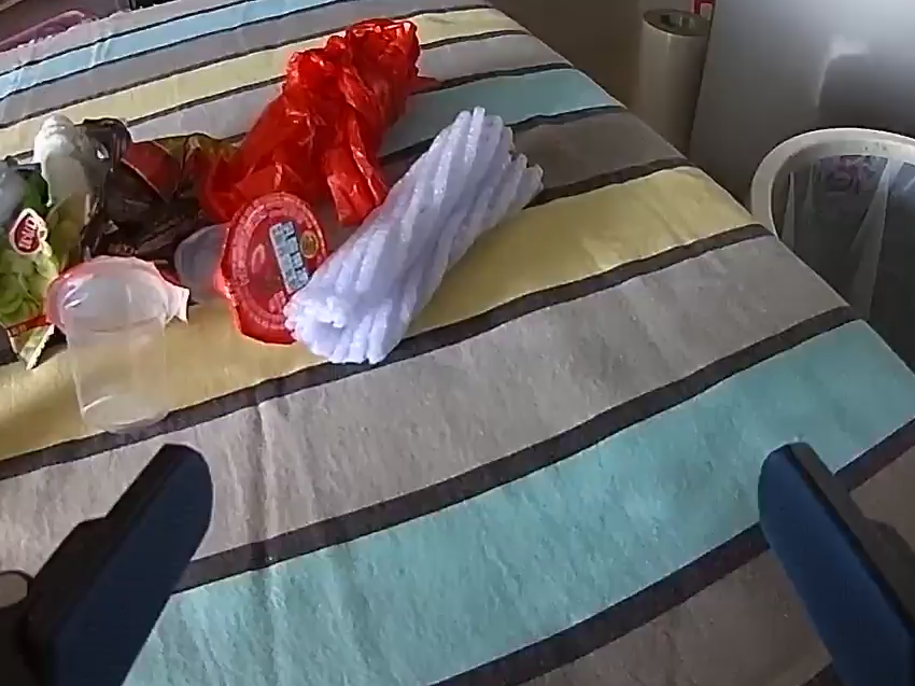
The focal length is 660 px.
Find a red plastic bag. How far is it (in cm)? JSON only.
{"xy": [314, 142], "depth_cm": 23.8}
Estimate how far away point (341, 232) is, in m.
0.246
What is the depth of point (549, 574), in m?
0.148
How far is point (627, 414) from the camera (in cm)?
18.3
